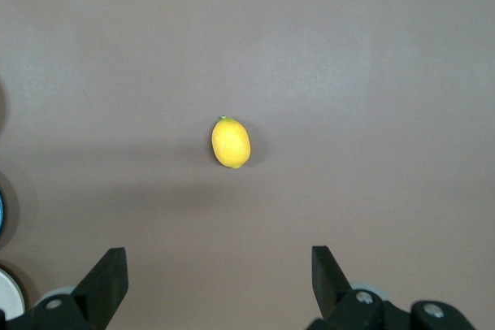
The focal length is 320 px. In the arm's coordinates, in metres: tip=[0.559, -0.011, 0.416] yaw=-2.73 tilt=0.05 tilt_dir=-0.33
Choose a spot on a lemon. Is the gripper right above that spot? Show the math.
Lemon: pixel (232, 143)
Going straight down, the gripper lands at: (241, 154)
Offset right in the picture ≈ -0.015 m
Offset up in the picture ≈ 0.018 m
Picture right, in the arm's axes = (cos(yaw), sin(yaw)) = (cos(-2.73), sin(-2.73)) = (-0.916, -0.400)
Picture up, in the arm's axes = (-sin(yaw), cos(yaw)) = (0.400, -0.916)
Move = offset right · picture right + offset up · picture up = -0.015 · (-0.916, -0.400) + 0.018 · (0.400, -0.916) = (0.021, -0.010) m
Goal = tip + move = (0.559, -0.011) + (0.021, -0.010) = (0.580, -0.021) m
Length of the move = √(0.021² + (-0.010)²) = 0.023 m
Lined up (within 0.02 m)? 0.023 ≥ 0.02, so no
